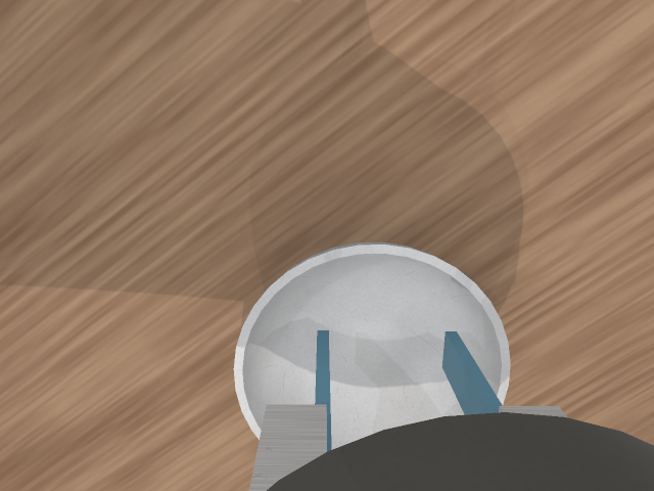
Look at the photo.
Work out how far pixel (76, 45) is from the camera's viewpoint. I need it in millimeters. 163 mm, roughly.
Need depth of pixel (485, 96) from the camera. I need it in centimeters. Roughly 16.6 cm.
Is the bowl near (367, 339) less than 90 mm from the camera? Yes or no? no
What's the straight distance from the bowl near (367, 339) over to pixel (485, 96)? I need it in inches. Around 4.0 in.
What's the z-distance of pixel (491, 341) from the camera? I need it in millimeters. Depth: 164 mm.
